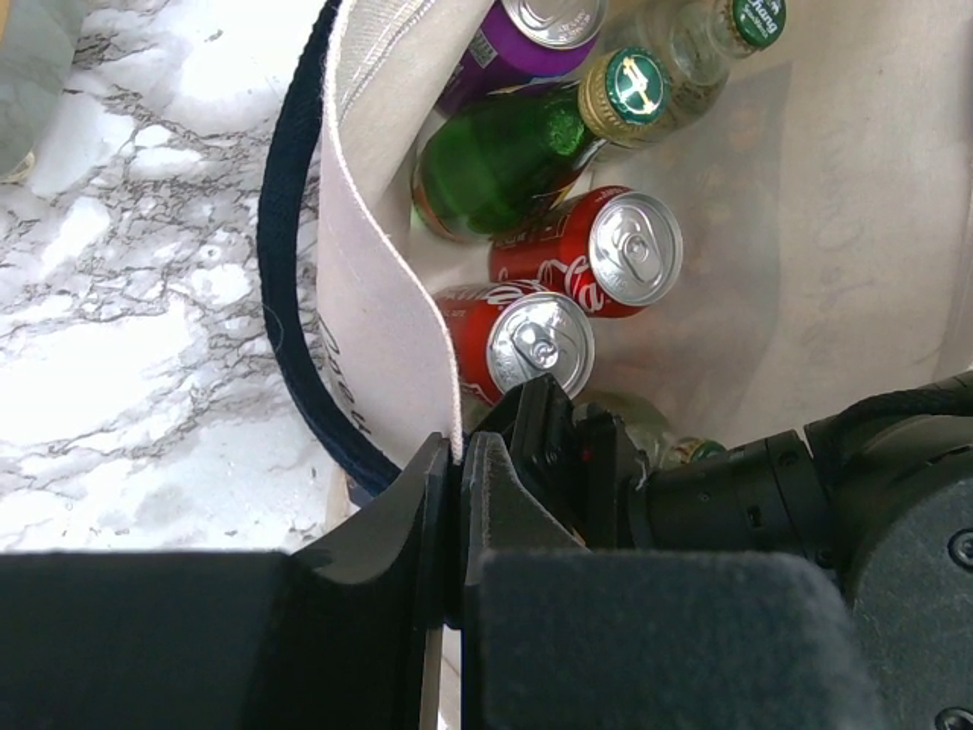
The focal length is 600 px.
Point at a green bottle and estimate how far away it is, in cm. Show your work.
Position in the image: (497, 166)
Edges: (515, 90), (566, 192)
Size in the image = sqrt((566 - 515)^2 + (192 - 90)^2) = 114 px
Real size ≈ 4.7 cm
Distance from the camera = focal length * real size / size in the image = 600 * 4.7 / 114 = 24.7 cm
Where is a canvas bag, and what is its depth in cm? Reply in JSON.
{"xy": [815, 190], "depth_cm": 26.4}
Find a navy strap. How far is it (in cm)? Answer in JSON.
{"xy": [356, 455], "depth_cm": 17.9}
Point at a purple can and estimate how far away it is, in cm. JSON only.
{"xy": [528, 38], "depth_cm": 26.2}
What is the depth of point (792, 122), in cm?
26.7
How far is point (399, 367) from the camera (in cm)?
14.8
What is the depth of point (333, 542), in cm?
8.1
